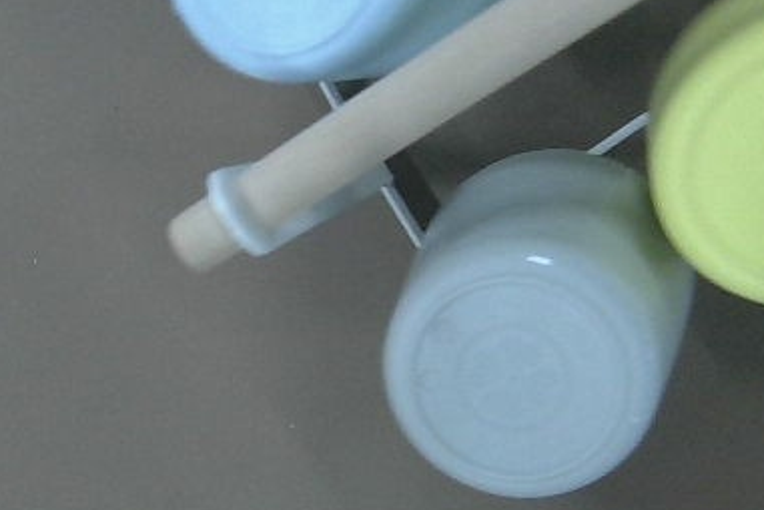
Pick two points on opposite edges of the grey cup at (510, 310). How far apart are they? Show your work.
Actual size ≈ 6.2 cm
Edge pixels: (410, 272), (670, 373)
Size in the image = √((670 − 410)² + (373 − 272)²) = 279 px
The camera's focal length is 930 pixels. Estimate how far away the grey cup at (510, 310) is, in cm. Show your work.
Depth = focal length × actual size / size in the image = 930 × 6.2 / 279 = 20.7 cm
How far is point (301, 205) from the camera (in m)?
0.21
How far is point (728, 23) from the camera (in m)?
0.19
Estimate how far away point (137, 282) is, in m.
0.40
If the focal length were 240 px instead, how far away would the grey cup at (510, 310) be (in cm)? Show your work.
Depth = focal length × actual size / size in the image = 240 × 6.2 / 279 = 5.3 cm
